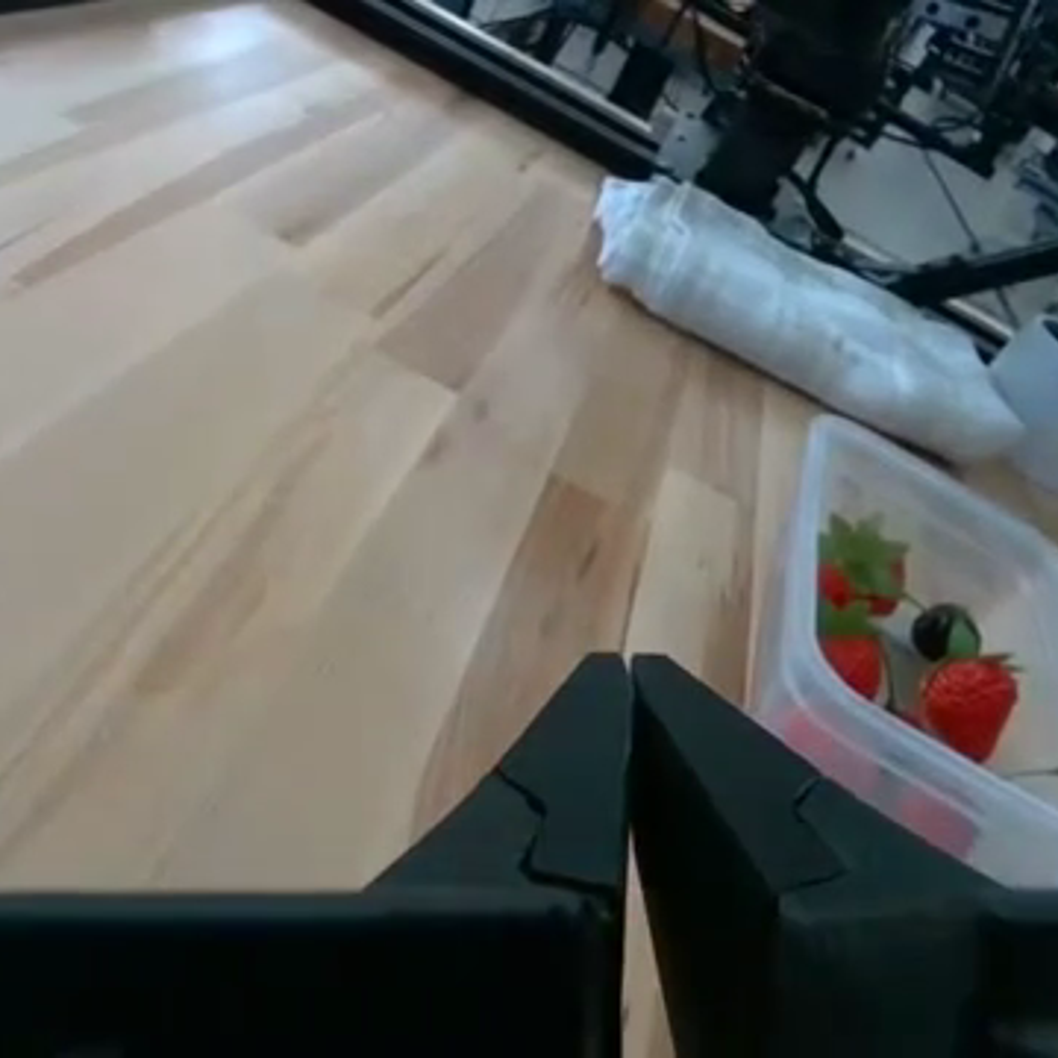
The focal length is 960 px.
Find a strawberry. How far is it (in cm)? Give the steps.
Pixel: (971, 692)
Edge pixels: (928, 679), (1006, 718)
Apparent size = sqrt((1006 - 928)^2 + (718 - 679)^2) = 87 px
Real size ≈ 2.9 cm
Depth = focal length * real size / apparent size = 960 * 2.9 / 87 = 32.0 cm
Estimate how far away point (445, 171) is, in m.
0.541
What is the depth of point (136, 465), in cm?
27.2
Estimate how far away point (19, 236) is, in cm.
32.5
